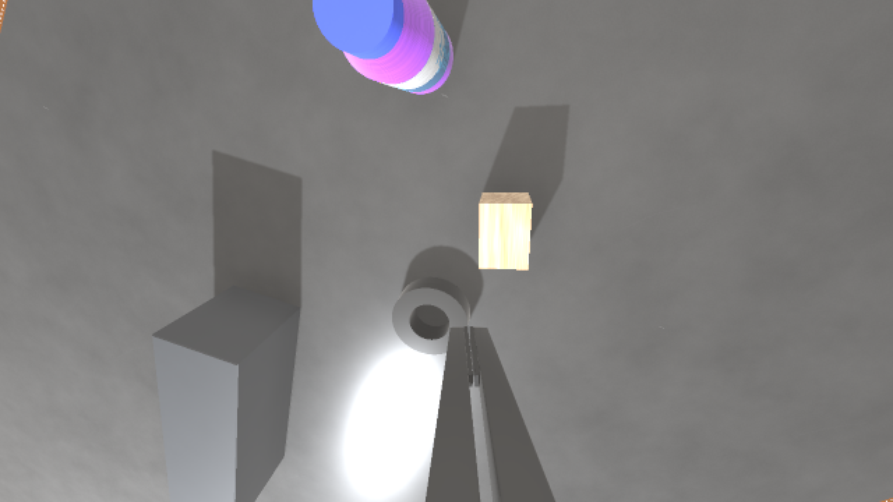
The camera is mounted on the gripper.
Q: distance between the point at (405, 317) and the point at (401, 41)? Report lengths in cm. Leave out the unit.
18.6

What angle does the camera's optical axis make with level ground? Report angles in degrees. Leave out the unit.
67

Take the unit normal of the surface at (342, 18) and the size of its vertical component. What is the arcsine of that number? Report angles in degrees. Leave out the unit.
90

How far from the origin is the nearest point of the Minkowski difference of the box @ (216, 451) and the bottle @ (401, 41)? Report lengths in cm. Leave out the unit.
20.3

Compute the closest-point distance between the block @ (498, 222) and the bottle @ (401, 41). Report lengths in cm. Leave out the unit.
7.3

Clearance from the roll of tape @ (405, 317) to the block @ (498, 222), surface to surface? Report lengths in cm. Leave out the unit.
3.7

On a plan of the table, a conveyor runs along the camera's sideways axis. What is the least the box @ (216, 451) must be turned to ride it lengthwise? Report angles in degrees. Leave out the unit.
75

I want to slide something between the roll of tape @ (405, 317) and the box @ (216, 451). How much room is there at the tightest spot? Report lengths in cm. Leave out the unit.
9.2

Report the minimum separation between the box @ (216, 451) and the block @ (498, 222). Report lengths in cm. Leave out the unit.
17.2

